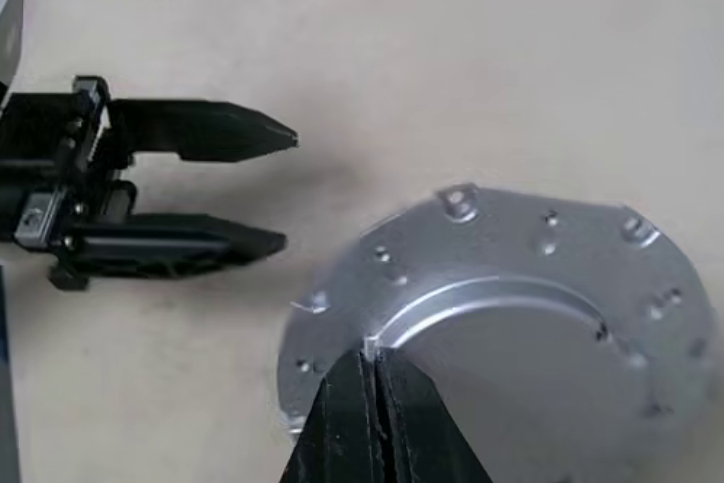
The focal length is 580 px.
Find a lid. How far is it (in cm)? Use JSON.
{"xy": [518, 356], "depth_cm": 10.0}
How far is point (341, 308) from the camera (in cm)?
10.6
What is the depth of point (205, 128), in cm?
23.2
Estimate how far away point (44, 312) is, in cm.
30.2
